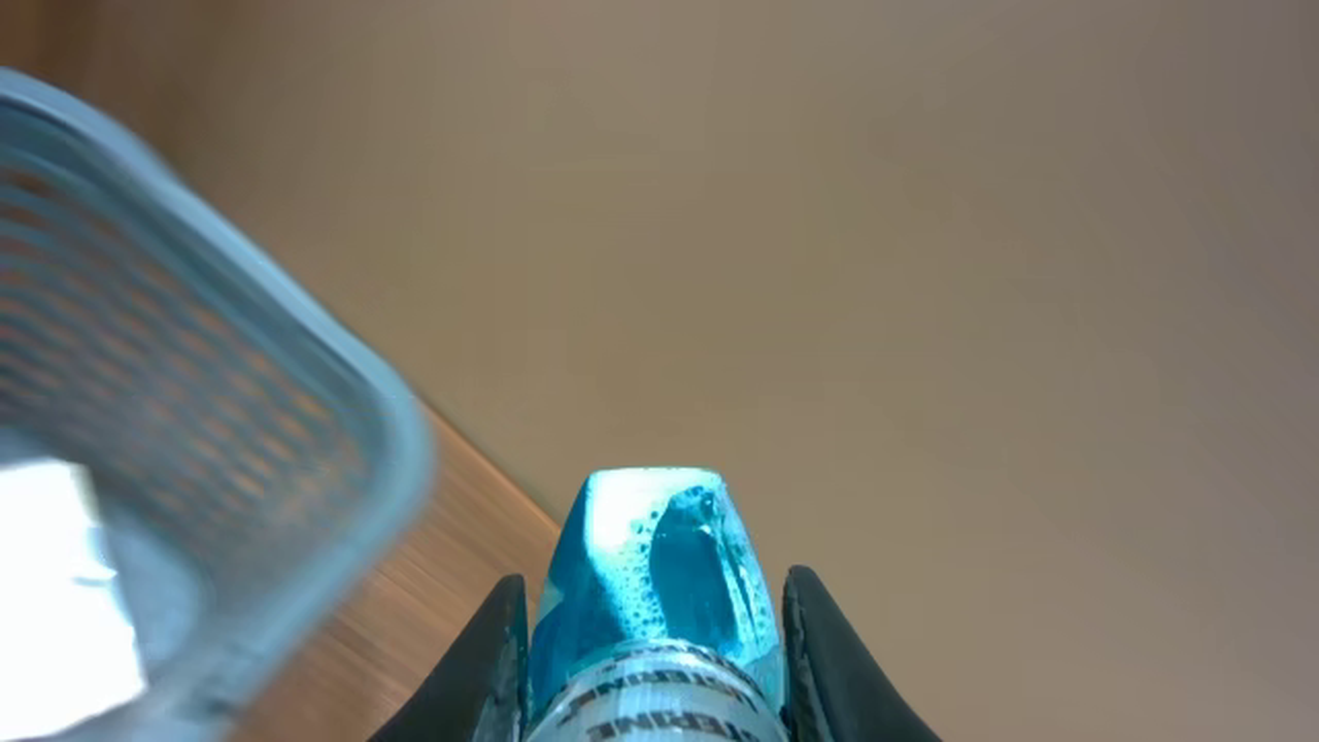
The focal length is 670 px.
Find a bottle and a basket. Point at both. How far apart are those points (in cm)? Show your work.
Bottle: pixel (656, 648), depth: about 7.2 cm
Basket: pixel (190, 382), depth: about 38.1 cm
Offset in the image plane: about 27.1 cm
Depth offset = 38.1 - 7.2 = 30.9 cm
Straight-line distance = sqrt(offset in the image plane^2 + depth offset^2) = sqrt(27.1^2 + 30.9^2) = 41.1 cm
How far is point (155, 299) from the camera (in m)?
0.364
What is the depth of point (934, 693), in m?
0.736
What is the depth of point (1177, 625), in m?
0.604
